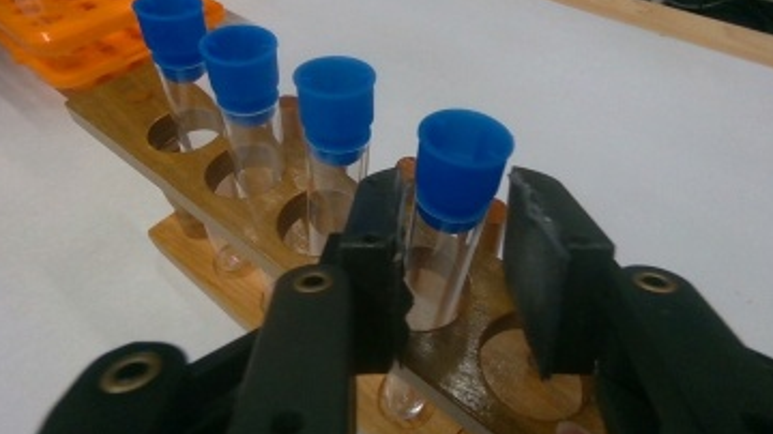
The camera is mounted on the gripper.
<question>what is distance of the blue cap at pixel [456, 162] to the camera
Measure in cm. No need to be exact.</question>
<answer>It's 7 centimeters away.</answer>
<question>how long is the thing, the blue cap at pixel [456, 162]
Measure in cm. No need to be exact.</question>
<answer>2 centimeters or so.</answer>
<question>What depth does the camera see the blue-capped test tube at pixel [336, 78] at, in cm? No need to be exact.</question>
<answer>Depth: 10 centimeters.</answer>
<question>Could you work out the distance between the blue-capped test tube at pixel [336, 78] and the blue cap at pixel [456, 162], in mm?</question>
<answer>Around 41 millimeters.</answer>
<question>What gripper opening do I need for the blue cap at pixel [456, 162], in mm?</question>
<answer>roughly 13 millimeters</answer>
